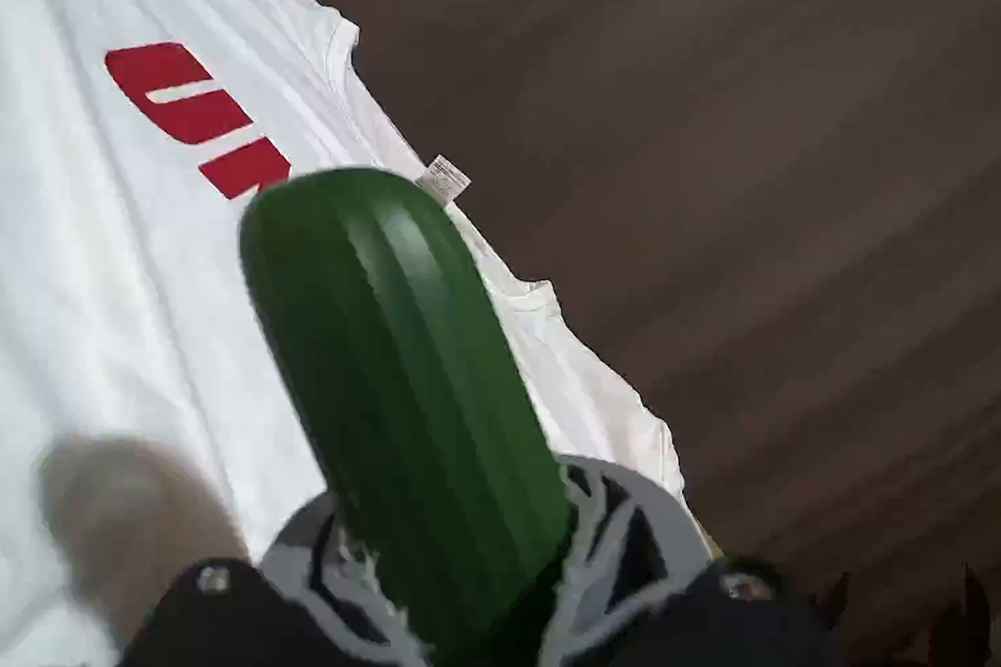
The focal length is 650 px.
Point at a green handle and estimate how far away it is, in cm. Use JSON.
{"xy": [380, 325], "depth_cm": 8.3}
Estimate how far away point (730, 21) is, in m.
0.942
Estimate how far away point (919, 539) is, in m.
1.151
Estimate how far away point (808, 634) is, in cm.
6.9
